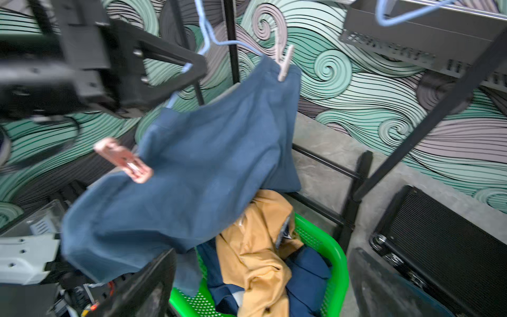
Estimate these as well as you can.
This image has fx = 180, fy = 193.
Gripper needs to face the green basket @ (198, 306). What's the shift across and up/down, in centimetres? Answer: 11.8 to the left; 30.6 down
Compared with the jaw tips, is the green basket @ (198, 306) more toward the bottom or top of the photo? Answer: bottom
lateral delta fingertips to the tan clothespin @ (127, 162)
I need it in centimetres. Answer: 10.8 to the left
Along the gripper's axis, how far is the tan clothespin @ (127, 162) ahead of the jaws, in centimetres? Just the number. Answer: 6.4
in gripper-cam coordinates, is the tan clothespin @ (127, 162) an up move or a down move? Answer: up
